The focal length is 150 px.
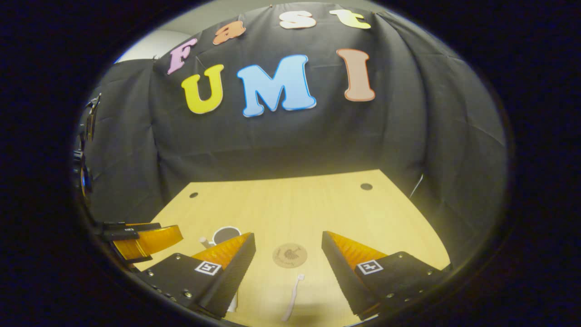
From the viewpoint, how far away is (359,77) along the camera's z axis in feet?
1.412

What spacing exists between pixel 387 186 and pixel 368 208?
179 mm

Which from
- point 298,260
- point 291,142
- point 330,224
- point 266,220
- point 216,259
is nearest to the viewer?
point 216,259

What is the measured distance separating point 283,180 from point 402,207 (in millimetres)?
535

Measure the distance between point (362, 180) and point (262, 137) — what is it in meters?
0.495

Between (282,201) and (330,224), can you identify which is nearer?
(330,224)

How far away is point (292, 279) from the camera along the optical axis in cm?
24.9

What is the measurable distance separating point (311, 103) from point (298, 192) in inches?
16.41

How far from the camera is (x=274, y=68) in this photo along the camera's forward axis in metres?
0.465

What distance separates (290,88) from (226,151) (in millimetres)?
469

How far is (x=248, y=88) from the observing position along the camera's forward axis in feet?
1.736

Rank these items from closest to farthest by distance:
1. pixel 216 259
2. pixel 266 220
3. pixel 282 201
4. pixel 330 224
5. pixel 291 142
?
pixel 216 259
pixel 330 224
pixel 266 220
pixel 282 201
pixel 291 142

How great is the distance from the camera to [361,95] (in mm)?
477

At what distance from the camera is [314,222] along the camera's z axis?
419 mm

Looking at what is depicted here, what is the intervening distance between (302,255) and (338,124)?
56.5 cm

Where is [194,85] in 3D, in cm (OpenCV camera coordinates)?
(-50.1, -56.4, 53.4)

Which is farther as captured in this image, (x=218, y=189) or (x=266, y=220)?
(x=218, y=189)

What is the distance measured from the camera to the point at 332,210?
455mm

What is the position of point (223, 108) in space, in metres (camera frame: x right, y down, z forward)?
(-0.306, -0.376, 0.598)

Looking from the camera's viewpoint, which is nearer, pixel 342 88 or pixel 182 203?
pixel 342 88

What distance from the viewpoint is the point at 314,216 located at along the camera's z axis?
17.51 inches

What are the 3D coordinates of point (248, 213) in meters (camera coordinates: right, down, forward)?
(-0.140, 0.146, 0.509)

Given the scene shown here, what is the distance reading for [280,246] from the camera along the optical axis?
347 mm
